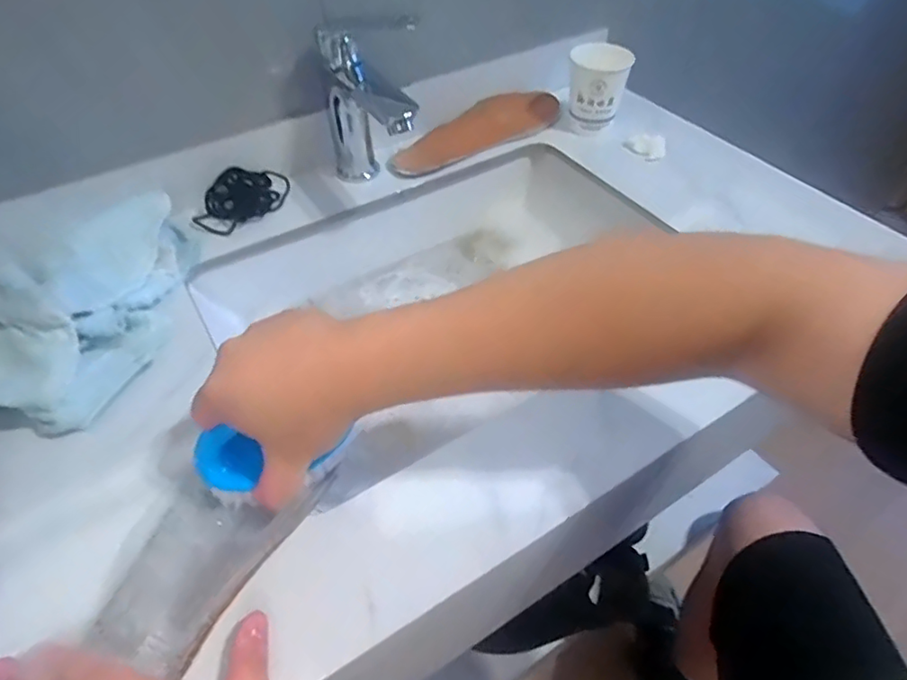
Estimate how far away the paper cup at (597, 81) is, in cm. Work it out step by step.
Edge pixels: (597, 41), (597, 131)
Physical size: about 11.0 cm
Apparent size = 131 - 41 = 90 px
Focal length: about 570 px
Distance from the camera = focal length * physical size / apparent size = 570 * 11.0 / 90 = 69.7 cm
